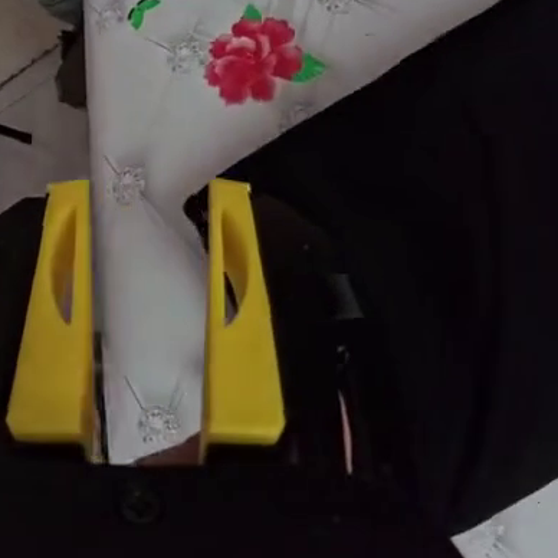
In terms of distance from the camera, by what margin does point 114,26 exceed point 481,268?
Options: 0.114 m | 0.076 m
0.114 m
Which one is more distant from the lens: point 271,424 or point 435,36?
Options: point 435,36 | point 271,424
point 435,36
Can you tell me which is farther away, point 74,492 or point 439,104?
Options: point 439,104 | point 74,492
point 439,104
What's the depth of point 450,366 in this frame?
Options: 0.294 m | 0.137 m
0.294 m
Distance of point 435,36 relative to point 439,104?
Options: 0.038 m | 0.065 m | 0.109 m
0.065 m
